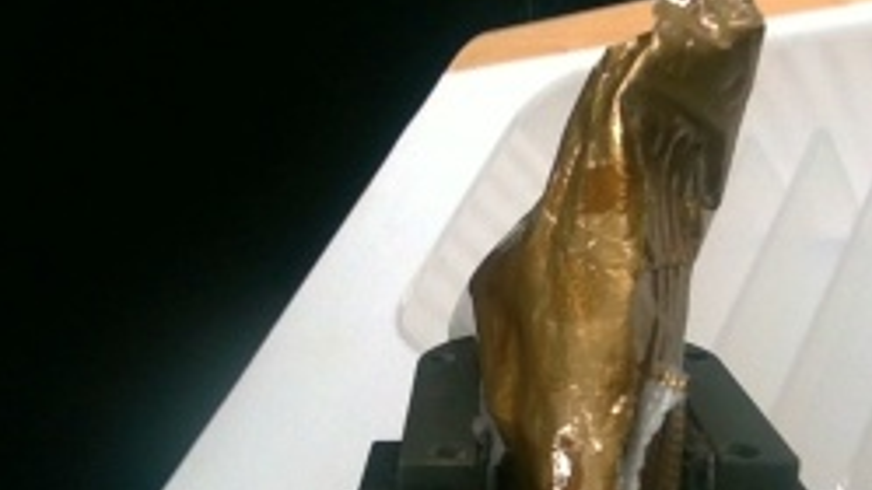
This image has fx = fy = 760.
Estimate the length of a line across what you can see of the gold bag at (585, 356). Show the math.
True span ≈ 2.4 cm
Opposite edges: (476, 342), (681, 369)
Span in the image = √((681 - 476)² + (369 - 342)²) = 207 px
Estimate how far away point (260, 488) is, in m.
0.45
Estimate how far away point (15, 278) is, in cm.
48.4
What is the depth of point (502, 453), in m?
0.08
